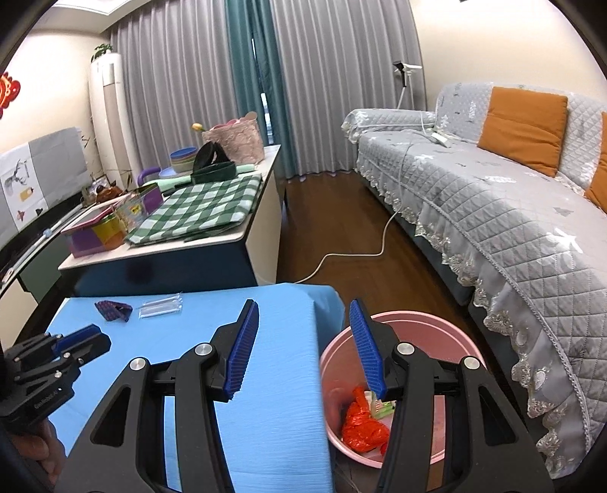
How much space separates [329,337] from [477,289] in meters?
0.40

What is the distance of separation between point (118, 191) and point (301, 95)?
1.79 m

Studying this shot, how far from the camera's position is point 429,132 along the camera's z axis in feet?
4.45

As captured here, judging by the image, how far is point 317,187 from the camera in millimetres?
1794

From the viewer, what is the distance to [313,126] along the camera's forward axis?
1890 millimetres

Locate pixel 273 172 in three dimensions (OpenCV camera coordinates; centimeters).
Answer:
(-11.2, -28.8, 83.7)

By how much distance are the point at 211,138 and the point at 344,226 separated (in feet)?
2.50

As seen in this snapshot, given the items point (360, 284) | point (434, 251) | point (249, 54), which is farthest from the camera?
point (249, 54)

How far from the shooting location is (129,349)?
286 mm

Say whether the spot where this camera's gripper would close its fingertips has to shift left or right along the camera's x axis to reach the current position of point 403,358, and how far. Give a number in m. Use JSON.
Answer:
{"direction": "right", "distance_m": 0.033}

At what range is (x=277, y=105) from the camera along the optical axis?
1.74 metres

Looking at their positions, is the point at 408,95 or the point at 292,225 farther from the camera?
the point at 408,95

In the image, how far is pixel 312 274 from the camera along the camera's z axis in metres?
0.89

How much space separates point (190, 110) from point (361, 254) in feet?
6.54

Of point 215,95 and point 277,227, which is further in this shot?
point 215,95

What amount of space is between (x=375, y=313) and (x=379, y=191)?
2.392 ft

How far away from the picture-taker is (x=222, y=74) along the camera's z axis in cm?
155.6

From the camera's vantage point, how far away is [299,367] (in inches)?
10.19

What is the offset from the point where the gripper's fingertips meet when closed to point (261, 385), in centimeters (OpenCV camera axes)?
(-5.0, 12.6, 11.0)

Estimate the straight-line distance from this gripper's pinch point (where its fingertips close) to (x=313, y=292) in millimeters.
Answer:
278

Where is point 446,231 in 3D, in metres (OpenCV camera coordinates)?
(0.424, -0.051, 0.598)

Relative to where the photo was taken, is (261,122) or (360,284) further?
(261,122)

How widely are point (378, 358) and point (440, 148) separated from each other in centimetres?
108.2

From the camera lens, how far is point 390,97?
5.635ft

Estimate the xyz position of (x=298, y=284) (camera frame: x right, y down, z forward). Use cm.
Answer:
(-0.8, 6.2, 40.0)

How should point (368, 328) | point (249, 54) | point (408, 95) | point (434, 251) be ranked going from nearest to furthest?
point (368, 328), point (434, 251), point (249, 54), point (408, 95)

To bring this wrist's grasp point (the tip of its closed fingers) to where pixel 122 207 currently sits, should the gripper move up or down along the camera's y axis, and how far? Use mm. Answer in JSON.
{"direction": "up", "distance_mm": 123}
